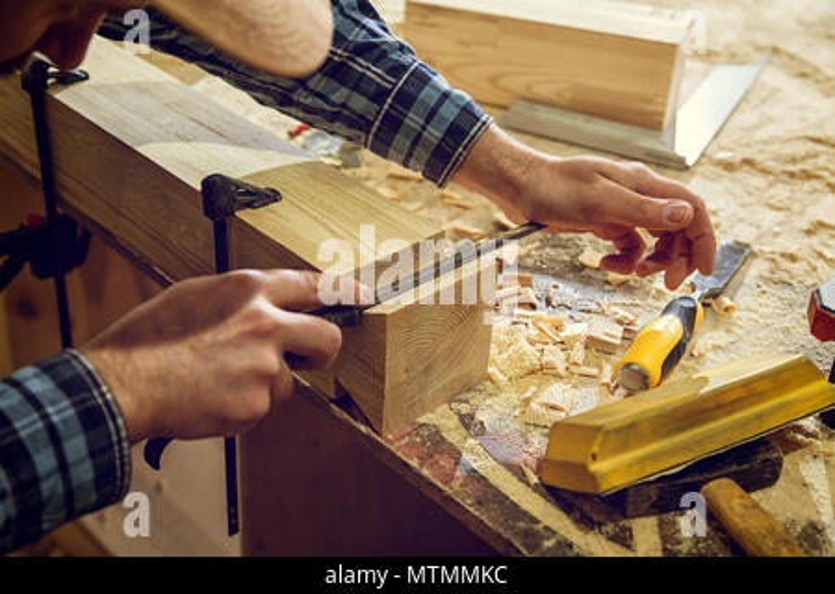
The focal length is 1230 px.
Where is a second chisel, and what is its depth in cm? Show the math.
Pixel: (676, 325)
Edge pixels: (624, 387), (745, 244)
Size in pixels = sqrt((745 - 624)^2 + (387 - 244)^2) = 187 px
True size ≈ 15.0 cm
Distance = focal length * true size / size in pixels = 1230 * 15.0 / 187 = 98.7 cm
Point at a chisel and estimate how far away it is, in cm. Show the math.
Pixel: (425, 275)
Edge pixels: (310, 314), (546, 225)
Size in pixels = sqrt((546 - 310)^2 + (314 - 225)^2) = 252 px
True size ≈ 18.6 cm
Distance = focal length * true size / size in pixels = 1230 * 18.6 / 252 = 90.8 cm
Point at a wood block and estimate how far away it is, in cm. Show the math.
Pixel: (416, 353)
Edge pixels: (357, 401), (494, 277)
Size in pixels = sqrt((494 - 357)^2 + (401 - 277)^2) = 185 px
True size ≈ 14.0 cm
Distance = focal length * true size / size in pixels = 1230 * 14.0 / 185 = 93.1 cm
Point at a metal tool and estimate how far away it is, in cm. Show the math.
Pixel: (221, 212)
Edge pixels: (229, 531), (232, 179)
Size in pixels = sqrt((232 - 229)^2 + (531 - 179)^2) = 352 px
True size ≈ 27.6 cm
Distance = focal length * true size / size in pixels = 1230 * 27.6 / 352 = 96.4 cm
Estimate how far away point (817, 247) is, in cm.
120.1
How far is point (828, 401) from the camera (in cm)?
93.9
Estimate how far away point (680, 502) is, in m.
0.894
